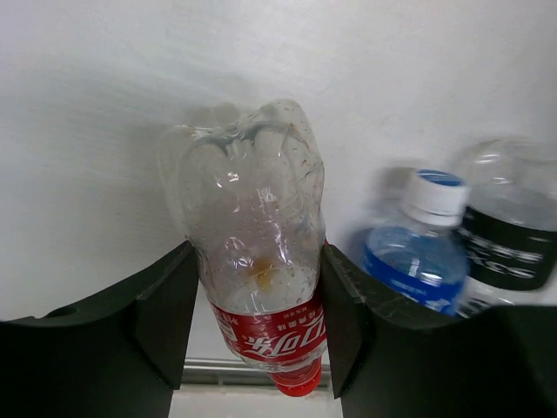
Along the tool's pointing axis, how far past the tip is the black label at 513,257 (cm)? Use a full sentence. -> The remaining forward travel before the fingers are even with the black label at 513,257 is 2.2cm.
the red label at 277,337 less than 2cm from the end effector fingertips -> nope
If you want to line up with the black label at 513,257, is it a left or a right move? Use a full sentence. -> Relative to the end effector, the black label at 513,257 falls on the right.
